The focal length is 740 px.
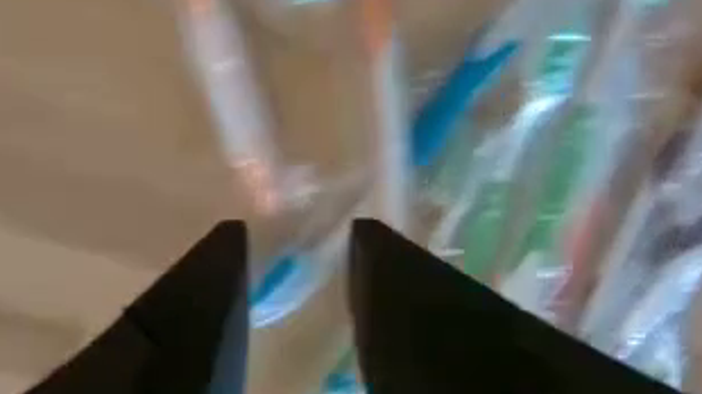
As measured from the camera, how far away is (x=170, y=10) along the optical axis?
199 millimetres

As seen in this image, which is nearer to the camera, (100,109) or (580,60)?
(100,109)

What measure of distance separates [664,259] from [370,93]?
0.535 feet

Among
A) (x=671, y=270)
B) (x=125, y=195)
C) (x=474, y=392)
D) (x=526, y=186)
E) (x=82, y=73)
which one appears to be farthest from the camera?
(x=671, y=270)

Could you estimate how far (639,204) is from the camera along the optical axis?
0.305 metres

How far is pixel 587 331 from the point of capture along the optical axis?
33.6cm

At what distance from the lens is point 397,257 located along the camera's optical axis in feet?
0.309

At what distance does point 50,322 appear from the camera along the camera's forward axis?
0.239 metres

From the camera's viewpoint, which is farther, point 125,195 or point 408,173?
point 408,173

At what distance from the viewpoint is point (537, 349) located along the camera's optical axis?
7.3cm

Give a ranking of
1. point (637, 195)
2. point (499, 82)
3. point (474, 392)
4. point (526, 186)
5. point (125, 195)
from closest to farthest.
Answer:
point (474, 392)
point (125, 195)
point (499, 82)
point (526, 186)
point (637, 195)

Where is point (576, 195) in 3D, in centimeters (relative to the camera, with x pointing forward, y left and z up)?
(28.8, -8.1, 0.1)

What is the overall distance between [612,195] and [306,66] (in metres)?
0.138

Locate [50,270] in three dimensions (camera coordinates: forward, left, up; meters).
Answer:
(0.228, 0.096, -0.024)

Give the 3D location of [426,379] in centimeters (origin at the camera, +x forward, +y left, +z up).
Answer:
(8.1, -0.7, -1.9)

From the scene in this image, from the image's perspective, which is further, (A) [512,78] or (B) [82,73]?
(A) [512,78]

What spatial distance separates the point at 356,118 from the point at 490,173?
0.056 meters

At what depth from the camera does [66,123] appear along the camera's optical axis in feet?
0.671

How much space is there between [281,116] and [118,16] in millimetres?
60

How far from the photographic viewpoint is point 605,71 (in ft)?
0.858

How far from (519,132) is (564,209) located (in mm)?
44

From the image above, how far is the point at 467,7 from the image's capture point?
0.232 m

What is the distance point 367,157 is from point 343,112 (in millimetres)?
19
